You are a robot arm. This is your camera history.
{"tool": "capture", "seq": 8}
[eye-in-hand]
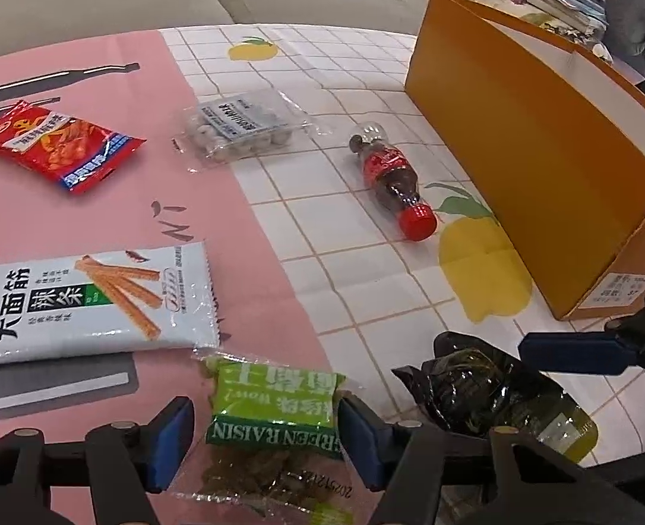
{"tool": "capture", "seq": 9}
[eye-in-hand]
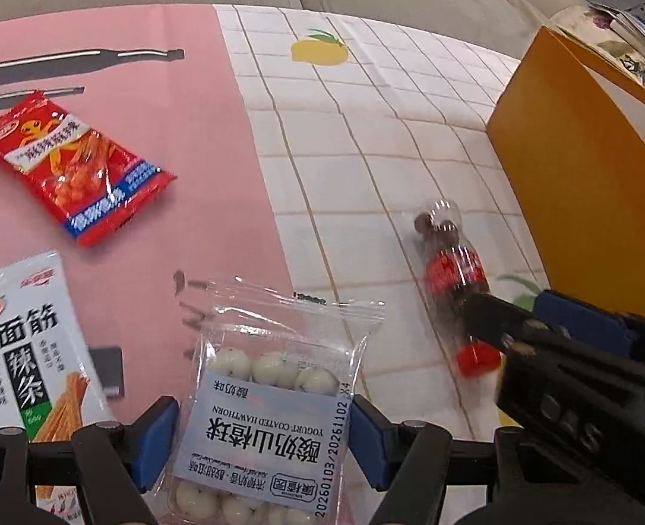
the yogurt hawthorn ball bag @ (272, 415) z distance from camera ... 13.2 centimeters.
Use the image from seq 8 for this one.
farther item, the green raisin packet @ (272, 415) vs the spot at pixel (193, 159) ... The spot at pixel (193, 159).
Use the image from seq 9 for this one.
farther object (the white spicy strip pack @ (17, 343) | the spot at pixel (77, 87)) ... The spot at pixel (77, 87).
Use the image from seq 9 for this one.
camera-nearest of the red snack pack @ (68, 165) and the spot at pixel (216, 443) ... The spot at pixel (216, 443).
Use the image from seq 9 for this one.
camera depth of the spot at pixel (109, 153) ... 22.2 centimeters.
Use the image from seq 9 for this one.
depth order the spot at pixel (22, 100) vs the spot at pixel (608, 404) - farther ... The spot at pixel (22, 100).
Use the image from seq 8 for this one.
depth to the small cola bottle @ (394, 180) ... 27.1 centimeters.
